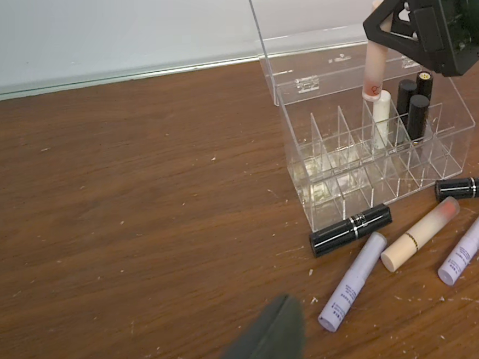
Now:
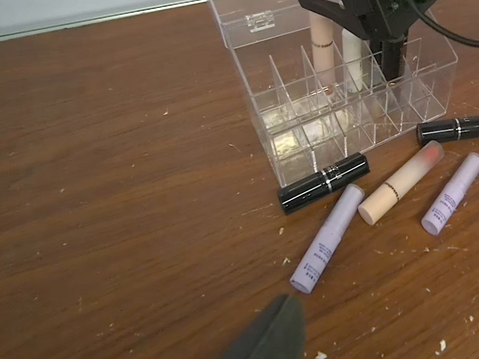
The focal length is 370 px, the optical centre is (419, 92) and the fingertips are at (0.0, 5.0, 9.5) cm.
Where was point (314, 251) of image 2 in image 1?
[341, 292]
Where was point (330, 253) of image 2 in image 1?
[354, 295]
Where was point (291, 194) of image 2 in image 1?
[322, 238]
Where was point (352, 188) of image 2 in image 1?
[376, 236]
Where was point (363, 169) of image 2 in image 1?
[386, 219]
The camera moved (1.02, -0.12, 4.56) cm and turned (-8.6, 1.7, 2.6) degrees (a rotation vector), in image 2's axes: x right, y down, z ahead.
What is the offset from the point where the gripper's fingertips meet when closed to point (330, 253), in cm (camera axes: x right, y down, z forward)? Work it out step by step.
In image 1: (354, 295)
Lens distortion: small
Corrected for the turn = (354, 295) rotated by (8.6, -1.7, -2.6) degrees = (355, 231)
Parallax in x = 355 - 330 = 25 px
Pixels from centre = 355 - 419 = -64 px
Depth = (focal length * move right - pixels from centre * move ahead) / parallax = (370 * 1.02 - (-64) * 4.56) / 25 = (377.4 - (-291.84)) / 25 = 669.24 / 25 = 26.8 cm
Right of the camera: about -6.5 cm
Down from the camera: about 10.8 cm
Offset = (right, down, depth) - fingertips = (-6.5, 10.8, 26.8) - (0.0, 5.0, 9.5) = (-6.5, 5.8, 17.3) cm
Between the fingers? no
